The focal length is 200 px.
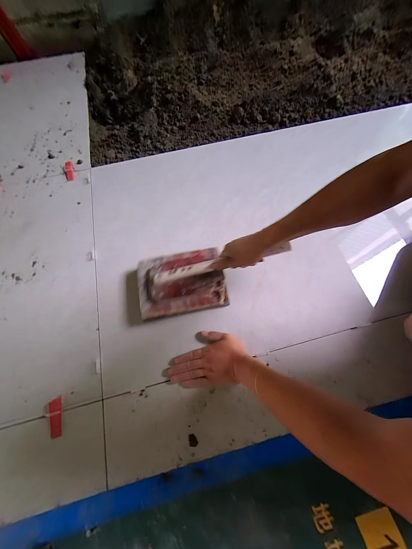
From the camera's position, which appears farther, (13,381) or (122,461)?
(13,381)

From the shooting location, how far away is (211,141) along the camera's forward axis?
77.3 centimetres

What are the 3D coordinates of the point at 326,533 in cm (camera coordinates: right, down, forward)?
(21.5, 46.3, 35.7)

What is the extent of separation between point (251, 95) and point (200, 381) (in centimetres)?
123.1

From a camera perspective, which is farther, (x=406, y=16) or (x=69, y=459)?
(x=406, y=16)

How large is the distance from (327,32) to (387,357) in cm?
160.0

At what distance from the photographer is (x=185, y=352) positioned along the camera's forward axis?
1.579 ft

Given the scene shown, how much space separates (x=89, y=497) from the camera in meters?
0.389

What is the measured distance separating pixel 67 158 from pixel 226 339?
0.846 meters

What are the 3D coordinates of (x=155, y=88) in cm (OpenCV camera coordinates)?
(-19.6, -72.8, 78.0)

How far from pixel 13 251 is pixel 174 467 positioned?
0.712 metres

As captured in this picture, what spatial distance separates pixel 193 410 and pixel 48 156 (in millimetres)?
980

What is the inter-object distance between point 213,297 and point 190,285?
6.3 centimetres

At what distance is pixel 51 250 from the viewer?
603 millimetres

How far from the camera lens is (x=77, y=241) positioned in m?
0.613

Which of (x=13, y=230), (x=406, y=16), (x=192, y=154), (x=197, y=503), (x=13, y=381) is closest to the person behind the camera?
(x=197, y=503)

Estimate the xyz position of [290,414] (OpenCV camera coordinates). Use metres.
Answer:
(0.110, 0.183, 0.260)

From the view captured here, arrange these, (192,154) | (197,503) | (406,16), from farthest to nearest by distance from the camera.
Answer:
(406,16)
(192,154)
(197,503)

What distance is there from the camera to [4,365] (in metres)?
0.466

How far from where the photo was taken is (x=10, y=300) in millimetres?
539

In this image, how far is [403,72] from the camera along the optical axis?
0.918m

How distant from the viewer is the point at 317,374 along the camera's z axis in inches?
17.88

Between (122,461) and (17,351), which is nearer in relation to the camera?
(122,461)
